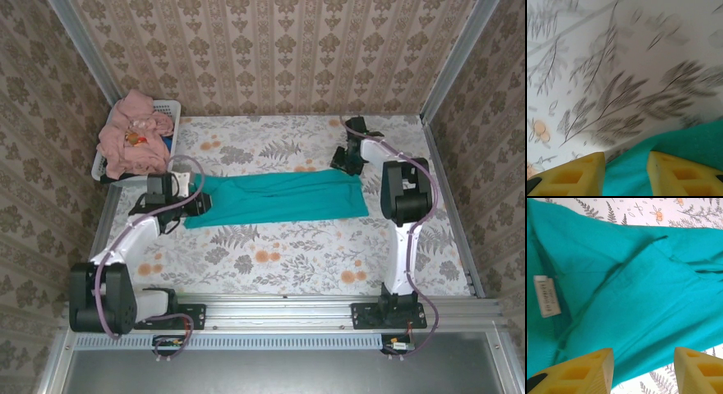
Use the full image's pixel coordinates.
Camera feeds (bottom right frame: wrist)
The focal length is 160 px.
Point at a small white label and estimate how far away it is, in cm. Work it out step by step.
Position in the image: (546, 296)
Edges: (542, 275), (551, 316)
Size in the image = √((551 − 542)² + (316 − 275)²) = 42 px
Real size ≈ 4.2 cm
Depth = focal length × real size / size in the image = 160 × 4.2 / 42 = 16.0 cm
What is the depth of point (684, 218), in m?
0.27
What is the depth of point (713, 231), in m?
0.28
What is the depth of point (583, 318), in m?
0.16
